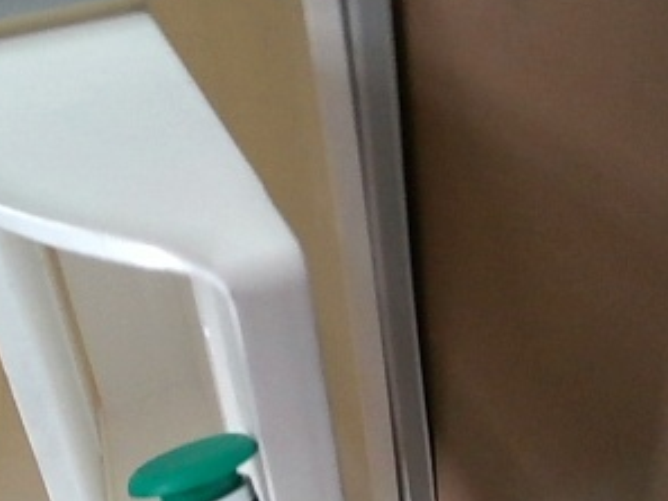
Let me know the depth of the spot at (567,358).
23.9 cm
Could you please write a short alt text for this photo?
A slightly blurry close-up of a smooth white frame with a rounded green piece below it, beside a grey strip and a brown surface.
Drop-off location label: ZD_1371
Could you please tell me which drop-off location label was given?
The drop-off location label given is ZD_1371.
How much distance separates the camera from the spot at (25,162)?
17.9 cm
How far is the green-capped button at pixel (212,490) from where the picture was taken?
24.0 cm
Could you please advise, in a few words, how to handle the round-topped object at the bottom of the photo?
Touch it gently; avoid pressing it accidentally.
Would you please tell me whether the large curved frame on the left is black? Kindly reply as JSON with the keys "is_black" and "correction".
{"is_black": false, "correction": "The large curved frame on the left is white, not black."}
